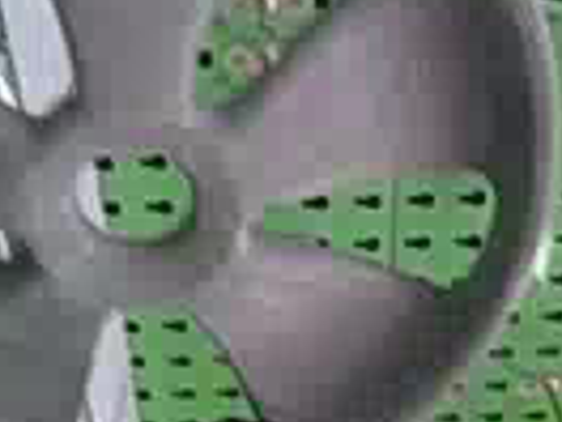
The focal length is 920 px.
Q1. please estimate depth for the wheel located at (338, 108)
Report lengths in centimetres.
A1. About 31.3 centimetres.

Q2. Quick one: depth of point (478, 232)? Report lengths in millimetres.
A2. I'd say 894 millimetres.

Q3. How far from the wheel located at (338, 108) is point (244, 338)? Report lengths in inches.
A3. ~3.9 inches

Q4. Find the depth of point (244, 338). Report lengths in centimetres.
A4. Roughly 35.6 centimetres from the viewpoint.

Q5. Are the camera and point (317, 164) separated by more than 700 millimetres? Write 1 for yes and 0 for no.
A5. 0

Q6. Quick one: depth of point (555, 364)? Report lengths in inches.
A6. Its depth is about 38.8 inches.

